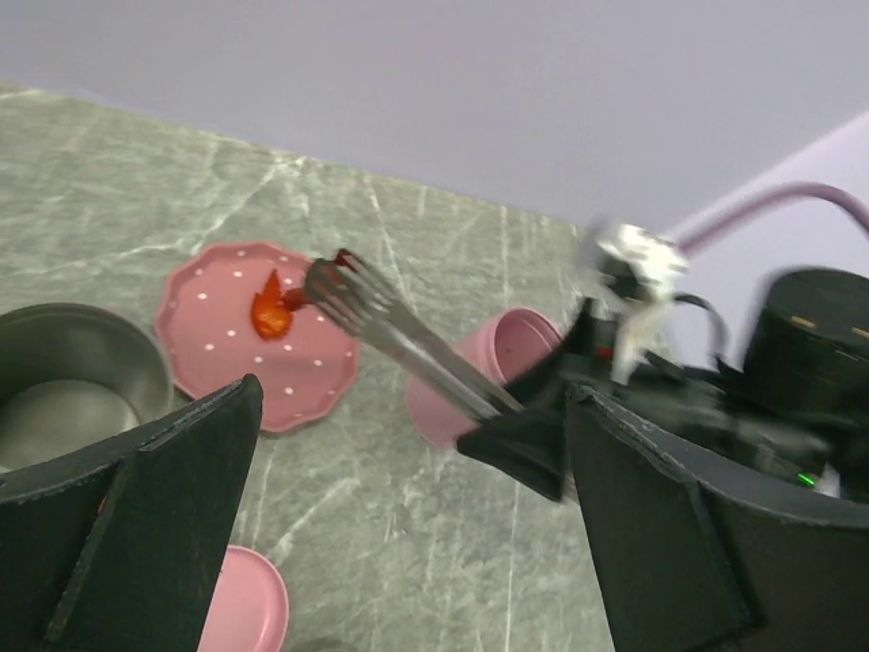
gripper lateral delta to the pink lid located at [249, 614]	left by 141 mm
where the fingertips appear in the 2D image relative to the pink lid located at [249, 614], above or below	above
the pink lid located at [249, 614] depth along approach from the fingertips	9 mm
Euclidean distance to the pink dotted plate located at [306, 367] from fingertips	403 mm
